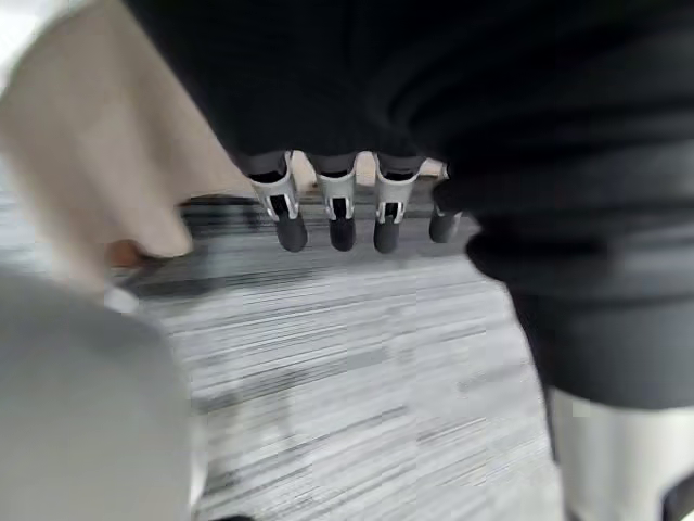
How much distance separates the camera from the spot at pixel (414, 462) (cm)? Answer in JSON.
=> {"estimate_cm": 67.5}
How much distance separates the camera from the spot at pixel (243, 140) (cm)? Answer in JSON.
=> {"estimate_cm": 8.4}
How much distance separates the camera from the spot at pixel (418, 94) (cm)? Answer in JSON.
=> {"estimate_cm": 6.0}
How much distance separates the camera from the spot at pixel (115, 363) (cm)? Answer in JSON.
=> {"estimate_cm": 13.6}
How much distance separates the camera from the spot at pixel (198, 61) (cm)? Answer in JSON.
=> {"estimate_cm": 6.4}
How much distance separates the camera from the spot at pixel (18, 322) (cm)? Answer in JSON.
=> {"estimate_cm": 11.7}
